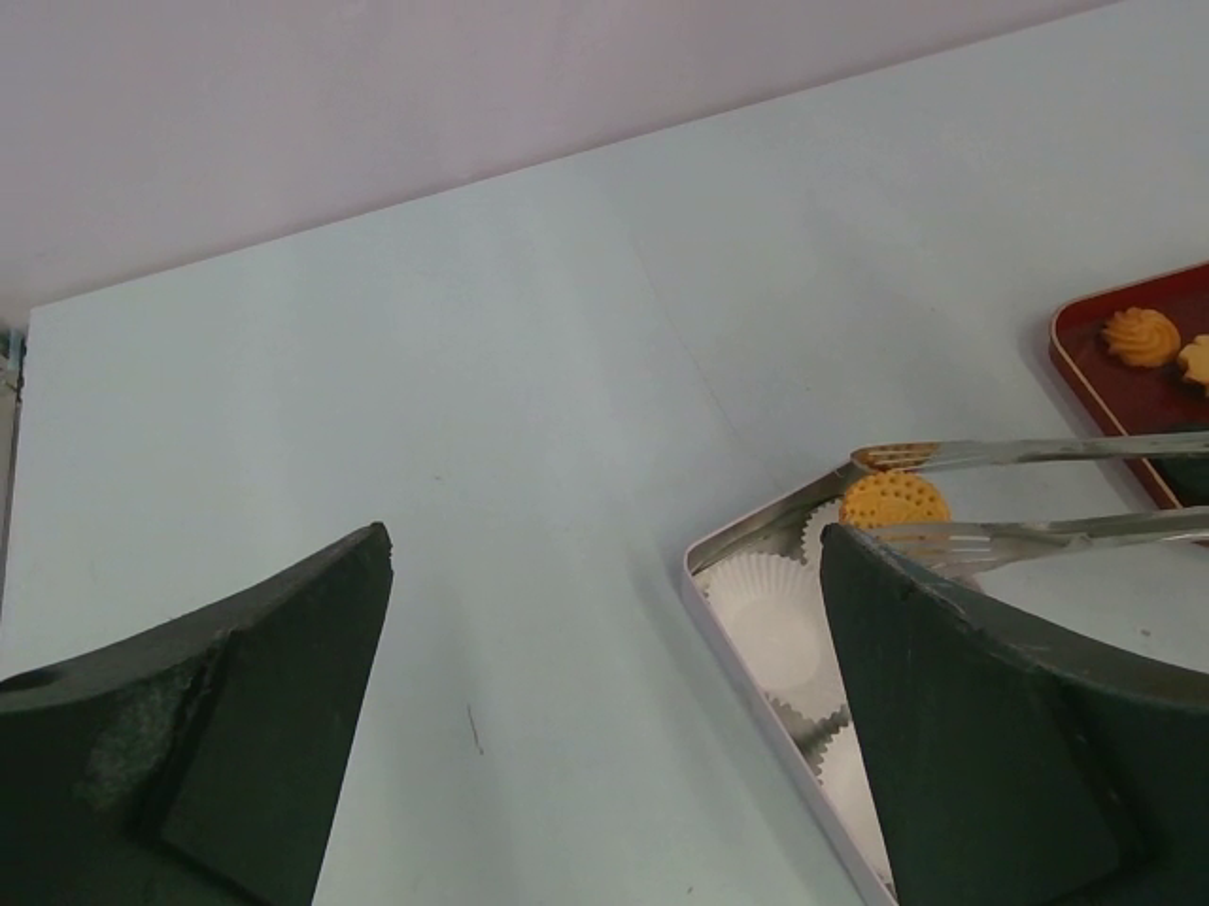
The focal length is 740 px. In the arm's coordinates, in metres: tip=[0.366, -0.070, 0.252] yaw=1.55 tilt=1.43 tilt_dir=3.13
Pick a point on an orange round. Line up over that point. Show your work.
Orange round: pixel (888, 499)
Where the gripper would land: (652, 754)
Offset right in the image ≈ 0.113 m
Offset up in the image ≈ 0.095 m
Image right, in the arm's axes = (cos(yaw), sin(yaw)) = (cos(1.55), sin(1.55)) = (0.021, 1.000)
Image up, in the arm's axes = (-sin(yaw), cos(yaw)) = (-1.000, 0.021)
Move = offset right × image right + offset up × image up = 0.113 × (0.021, 1.000) + 0.095 × (-1.000, 0.021) = (-0.093, 0.115) m
New position = tip + move = (0.366, -0.070) + (-0.093, 0.115) = (0.273, 0.045) m
Distance to move = √((-0.093)² + 0.115²) = 0.148 m
Lined up before the move (within 0.02 m)? 0.148 ≥ 0.02, so no
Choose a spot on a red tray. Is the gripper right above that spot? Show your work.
Red tray: pixel (1130, 401)
Where the gripper would land: (652, 754)
Offset right in the image ≈ 0.282 m
Offset up in the image ≈ 0.183 m
Image right, in the arm's axes = (cos(yaw), sin(yaw)) = (cos(1.55), sin(1.55)) = (0.021, 1.000)
Image up, in the arm's axes = (-sin(yaw), cos(yaw)) = (-1.000, 0.021)
Move = offset right × image right + offset up × image up = 0.282 × (0.021, 1.000) + 0.183 × (-1.000, 0.021) = (-0.177, 0.286) m
New position = tip + move = (0.366, -0.070) + (-0.177, 0.286) = (0.189, 0.216) m
Distance to move = √((-0.177)² + 0.286²) = 0.336 m
Lined up (within 0.02 m)? 0.336 ≥ 0.02, so no
